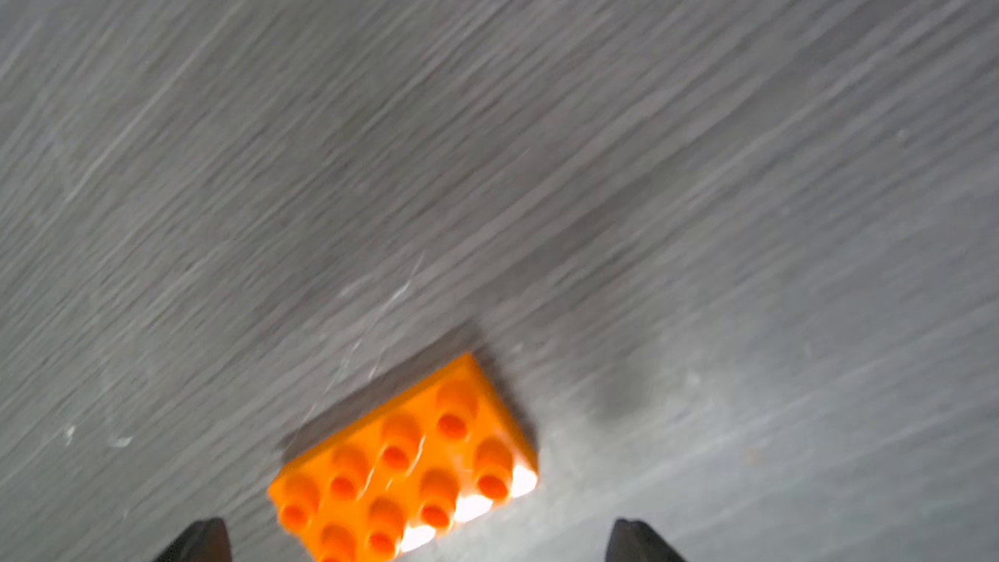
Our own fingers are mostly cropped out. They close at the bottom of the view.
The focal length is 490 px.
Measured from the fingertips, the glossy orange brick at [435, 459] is 0.8 in away.
